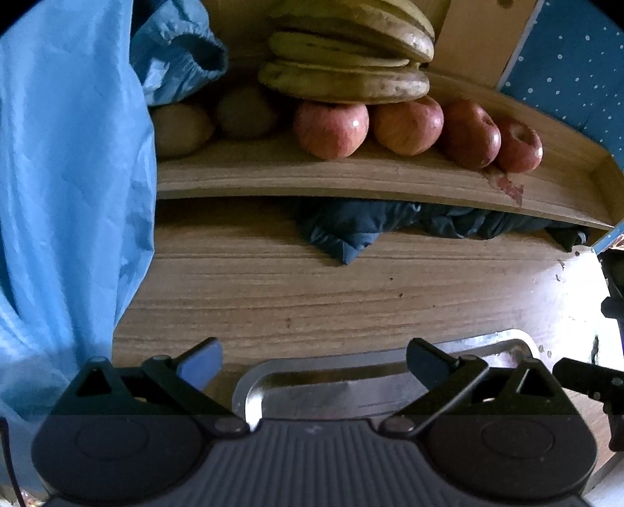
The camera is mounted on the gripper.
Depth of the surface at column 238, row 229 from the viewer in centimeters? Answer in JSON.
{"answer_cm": 26.9}
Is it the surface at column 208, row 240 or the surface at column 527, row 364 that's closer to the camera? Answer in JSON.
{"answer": "surface at column 527, row 364"}
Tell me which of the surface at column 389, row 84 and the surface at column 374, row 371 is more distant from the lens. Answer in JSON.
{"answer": "surface at column 374, row 371"}
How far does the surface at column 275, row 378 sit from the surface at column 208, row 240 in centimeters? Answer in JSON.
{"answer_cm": 14.2}
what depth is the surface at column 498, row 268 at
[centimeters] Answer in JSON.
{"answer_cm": 28.1}
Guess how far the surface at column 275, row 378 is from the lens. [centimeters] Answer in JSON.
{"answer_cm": 20.5}
